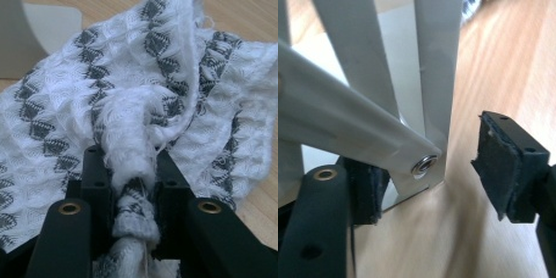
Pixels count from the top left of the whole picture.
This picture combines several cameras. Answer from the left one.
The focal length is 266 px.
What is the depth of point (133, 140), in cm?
8.7
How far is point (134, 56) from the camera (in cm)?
11.5
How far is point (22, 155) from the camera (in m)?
0.12
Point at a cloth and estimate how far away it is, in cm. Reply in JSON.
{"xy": [87, 92], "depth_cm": 11.5}
